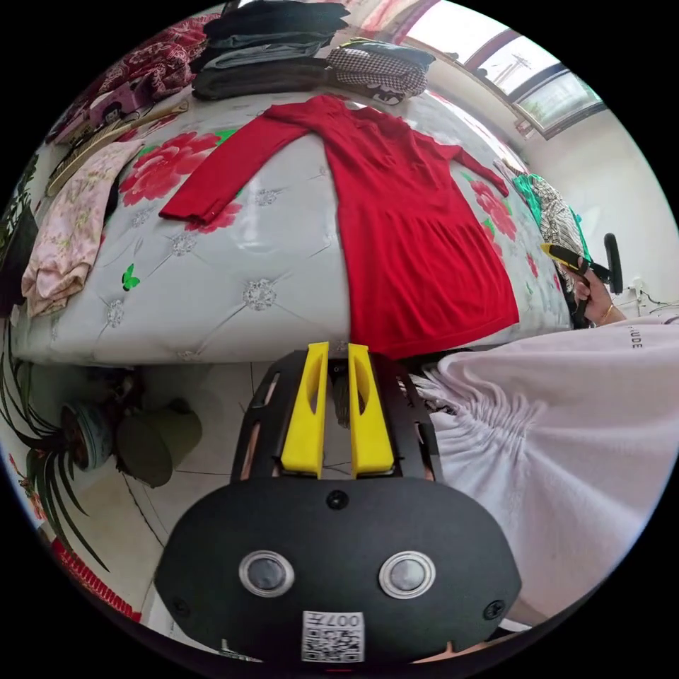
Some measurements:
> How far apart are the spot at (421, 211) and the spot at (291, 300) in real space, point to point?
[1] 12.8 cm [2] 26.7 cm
2
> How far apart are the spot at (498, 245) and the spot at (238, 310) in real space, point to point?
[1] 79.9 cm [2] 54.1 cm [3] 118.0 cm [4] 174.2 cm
2
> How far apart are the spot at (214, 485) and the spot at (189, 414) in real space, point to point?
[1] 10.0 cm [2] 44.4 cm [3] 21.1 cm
2
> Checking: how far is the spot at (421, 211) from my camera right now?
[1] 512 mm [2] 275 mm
2
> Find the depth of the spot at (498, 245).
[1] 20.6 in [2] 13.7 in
2
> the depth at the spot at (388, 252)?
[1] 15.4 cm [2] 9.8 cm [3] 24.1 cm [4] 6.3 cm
3
